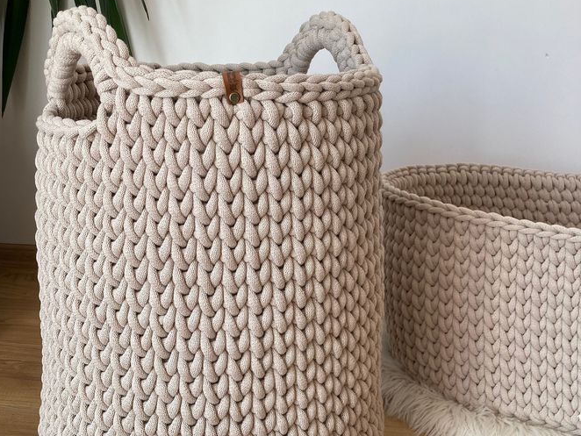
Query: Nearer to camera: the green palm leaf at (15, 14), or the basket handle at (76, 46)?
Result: the basket handle
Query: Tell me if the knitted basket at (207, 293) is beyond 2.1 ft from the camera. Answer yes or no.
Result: yes
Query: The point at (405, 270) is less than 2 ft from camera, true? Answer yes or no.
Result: no
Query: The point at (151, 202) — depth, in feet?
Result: ~3.5 ft
